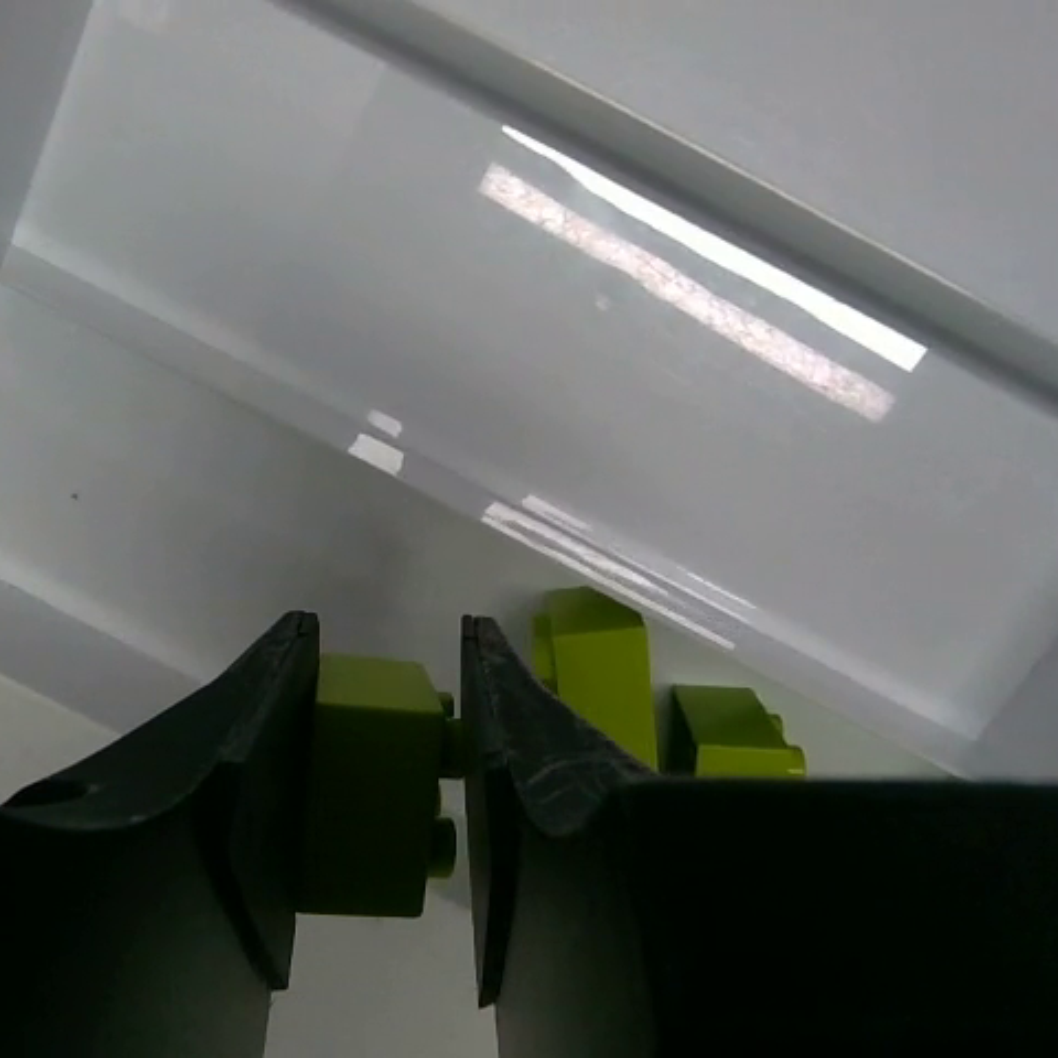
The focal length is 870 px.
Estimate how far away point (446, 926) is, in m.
0.236
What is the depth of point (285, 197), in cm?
19.3
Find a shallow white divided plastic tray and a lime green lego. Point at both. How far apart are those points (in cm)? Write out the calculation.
Shallow white divided plastic tray: at (197, 219), depth ≈ 19.6 cm
Lime green lego: at (386, 737), depth ≈ 12.3 cm
Gap in the image plane ≈ 11.1 cm
Depth gap = 19.6 − 12.3 = 7.3 cm
Total distance = √(gap in the image plane² + depth gap²) = √(11.1² + 7.3²) = 13.3 cm
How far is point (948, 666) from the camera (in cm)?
20.3
